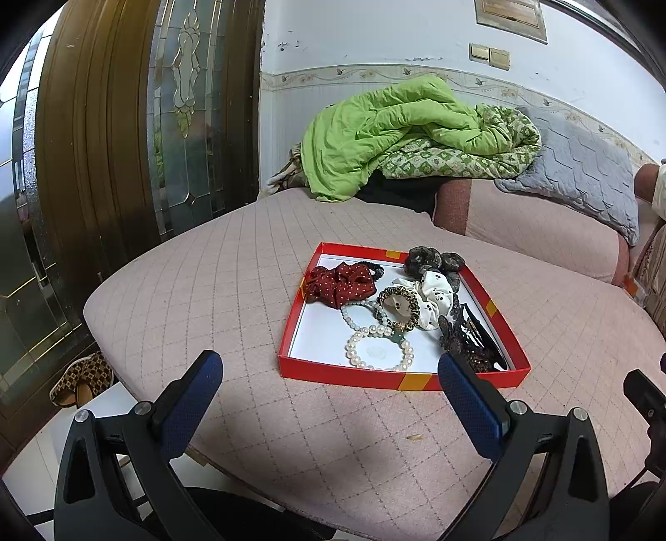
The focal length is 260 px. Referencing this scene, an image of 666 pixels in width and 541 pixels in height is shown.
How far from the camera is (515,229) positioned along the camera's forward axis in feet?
1.967

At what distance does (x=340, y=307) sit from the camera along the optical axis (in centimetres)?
30.8

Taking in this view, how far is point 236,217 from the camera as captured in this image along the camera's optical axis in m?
0.623

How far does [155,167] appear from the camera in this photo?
682 mm

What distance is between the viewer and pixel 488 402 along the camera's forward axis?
0.217 feet

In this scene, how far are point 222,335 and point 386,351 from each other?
0.595ft

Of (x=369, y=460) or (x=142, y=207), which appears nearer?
(x=369, y=460)

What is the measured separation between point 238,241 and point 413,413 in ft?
1.443

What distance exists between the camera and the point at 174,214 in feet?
2.719

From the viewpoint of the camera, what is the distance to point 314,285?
0.301 metres

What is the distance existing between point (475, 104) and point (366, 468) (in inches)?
43.47

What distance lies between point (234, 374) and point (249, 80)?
4.038ft

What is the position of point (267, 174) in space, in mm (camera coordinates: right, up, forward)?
(-326, 525, 1198)

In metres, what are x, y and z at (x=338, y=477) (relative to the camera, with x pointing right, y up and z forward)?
(0.005, -0.152, 0.151)

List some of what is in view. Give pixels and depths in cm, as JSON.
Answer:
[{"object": "bed", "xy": [217, 291], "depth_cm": 33.5}]

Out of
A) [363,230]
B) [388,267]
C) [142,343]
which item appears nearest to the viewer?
[142,343]

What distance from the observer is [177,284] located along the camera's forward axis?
0.347 m

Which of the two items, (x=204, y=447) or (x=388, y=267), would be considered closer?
(x=204, y=447)
